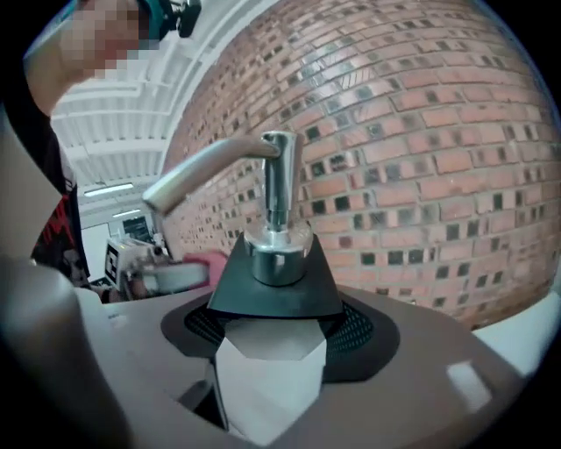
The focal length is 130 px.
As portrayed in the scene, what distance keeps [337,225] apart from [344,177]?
152mm

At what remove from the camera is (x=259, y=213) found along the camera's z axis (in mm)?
604

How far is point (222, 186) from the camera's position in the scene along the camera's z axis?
0.753m

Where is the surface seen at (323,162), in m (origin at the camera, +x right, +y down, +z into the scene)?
(0.142, -0.183, 0.387)

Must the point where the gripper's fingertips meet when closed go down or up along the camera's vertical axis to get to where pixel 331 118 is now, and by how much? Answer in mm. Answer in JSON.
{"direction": "up", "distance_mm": 367}

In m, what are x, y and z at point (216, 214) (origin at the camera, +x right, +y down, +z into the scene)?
(-0.420, -0.041, 0.862)

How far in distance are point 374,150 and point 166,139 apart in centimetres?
285.9

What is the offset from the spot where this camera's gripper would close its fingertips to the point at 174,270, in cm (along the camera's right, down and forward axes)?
(-13.1, 1.4, 3.8)

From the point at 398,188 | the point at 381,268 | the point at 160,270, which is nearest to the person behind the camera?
the point at 160,270

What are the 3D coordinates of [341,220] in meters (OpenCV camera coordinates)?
(0.200, 0.001, 0.393)

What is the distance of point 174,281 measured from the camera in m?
0.142

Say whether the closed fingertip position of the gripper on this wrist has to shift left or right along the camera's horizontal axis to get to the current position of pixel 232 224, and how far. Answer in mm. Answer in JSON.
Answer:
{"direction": "left", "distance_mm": 263}

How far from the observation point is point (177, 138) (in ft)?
3.983

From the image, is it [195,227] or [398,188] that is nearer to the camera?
[398,188]

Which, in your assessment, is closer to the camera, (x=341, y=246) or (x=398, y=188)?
(x=398, y=188)

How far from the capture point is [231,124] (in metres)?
0.599

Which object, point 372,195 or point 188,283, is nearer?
point 188,283

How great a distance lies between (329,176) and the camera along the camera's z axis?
38.6cm

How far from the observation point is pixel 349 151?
13.06 inches

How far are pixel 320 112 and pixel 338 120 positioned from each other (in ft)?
0.230

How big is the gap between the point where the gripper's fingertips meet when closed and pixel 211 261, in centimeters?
10.5

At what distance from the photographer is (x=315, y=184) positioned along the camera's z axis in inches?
16.53

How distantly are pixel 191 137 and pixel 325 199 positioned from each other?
1.263 metres

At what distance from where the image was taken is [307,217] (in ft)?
1.521

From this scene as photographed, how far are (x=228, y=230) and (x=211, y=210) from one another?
0.232 m

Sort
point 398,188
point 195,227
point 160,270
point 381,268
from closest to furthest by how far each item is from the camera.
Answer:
1. point 160,270
2. point 398,188
3. point 381,268
4. point 195,227

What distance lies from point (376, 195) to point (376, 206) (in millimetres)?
32
